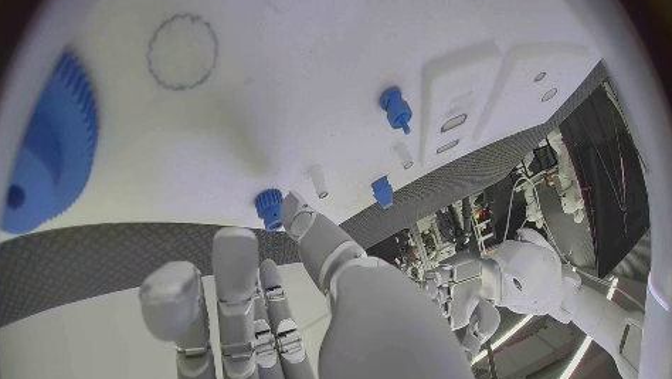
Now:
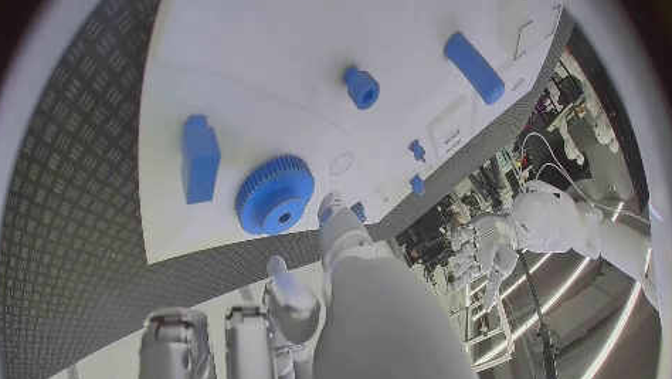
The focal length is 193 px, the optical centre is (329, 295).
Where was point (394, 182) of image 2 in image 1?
[347, 175]
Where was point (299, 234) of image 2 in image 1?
[165, 230]
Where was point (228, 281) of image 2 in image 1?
[68, 287]
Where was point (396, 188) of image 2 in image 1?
[348, 188]
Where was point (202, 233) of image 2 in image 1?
out of view
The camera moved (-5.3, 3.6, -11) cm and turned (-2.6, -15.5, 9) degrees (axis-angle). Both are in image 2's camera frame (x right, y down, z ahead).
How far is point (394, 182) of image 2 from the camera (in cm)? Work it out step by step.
Match in image 1: (347, 175)
Lens distortion: too large to triangulate
Depth by eye ≈ 25.7 cm
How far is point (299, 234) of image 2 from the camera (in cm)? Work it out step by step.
Match in image 1: (165, 230)
Lens distortion: too large to triangulate
Depth by eye ≈ 24.4 cm
